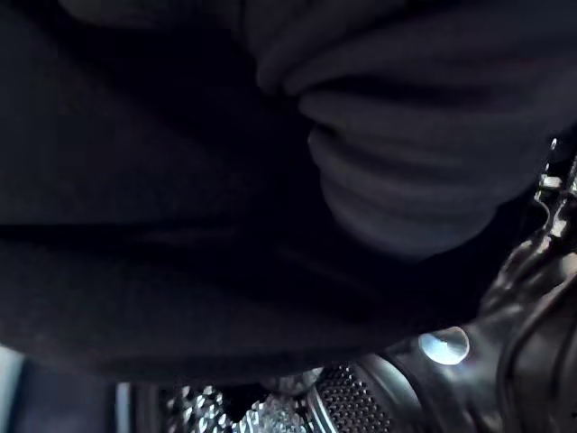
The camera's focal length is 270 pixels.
The difference in camera distance, the drum at (351, 401) minus pixel (495, 166), is 41.9 centimetres.
Pixel (548, 89) lies at roughly 7.5 centimetres from the camera.
Out of pixel (425, 25) and pixel (137, 311), closest to the camera is pixel (425, 25).
The camera sees pixel (105, 27) at a depth of 6.7 centimetres.
Pixel (326, 33) is at a depth of 7.7 centimetres.
